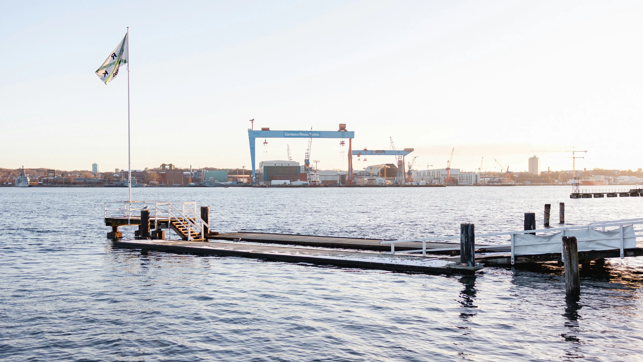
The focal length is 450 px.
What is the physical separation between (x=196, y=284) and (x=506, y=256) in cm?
1348

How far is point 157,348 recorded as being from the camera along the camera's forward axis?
36.1 ft

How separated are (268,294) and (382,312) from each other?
14.5ft

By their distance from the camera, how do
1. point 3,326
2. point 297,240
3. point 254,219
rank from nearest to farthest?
point 3,326, point 297,240, point 254,219

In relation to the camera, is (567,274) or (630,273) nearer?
(567,274)

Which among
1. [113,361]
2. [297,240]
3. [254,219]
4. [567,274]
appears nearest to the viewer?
[113,361]

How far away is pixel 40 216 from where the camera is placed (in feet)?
198

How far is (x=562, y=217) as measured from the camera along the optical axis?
168 ft

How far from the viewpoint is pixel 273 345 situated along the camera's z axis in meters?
11.2

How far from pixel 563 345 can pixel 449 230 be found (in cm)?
3018

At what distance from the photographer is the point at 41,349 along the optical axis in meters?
11.0

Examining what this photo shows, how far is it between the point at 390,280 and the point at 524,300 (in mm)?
5032

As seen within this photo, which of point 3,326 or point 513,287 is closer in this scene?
point 3,326

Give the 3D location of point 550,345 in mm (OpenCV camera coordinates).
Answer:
(5547, 3989, 11031)

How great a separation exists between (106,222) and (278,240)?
1139 cm

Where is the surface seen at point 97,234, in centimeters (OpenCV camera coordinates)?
(-1912, 455, 3878)

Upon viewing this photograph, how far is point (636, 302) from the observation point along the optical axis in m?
14.9

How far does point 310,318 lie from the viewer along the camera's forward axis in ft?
44.2

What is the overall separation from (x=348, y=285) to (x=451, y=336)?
6255 millimetres

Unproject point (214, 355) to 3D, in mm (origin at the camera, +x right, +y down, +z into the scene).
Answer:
(-2481, 4050, 10570)

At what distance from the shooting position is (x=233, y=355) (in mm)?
10562

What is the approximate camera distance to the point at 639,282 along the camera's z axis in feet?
59.6

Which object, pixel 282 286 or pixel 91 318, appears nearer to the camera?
pixel 91 318
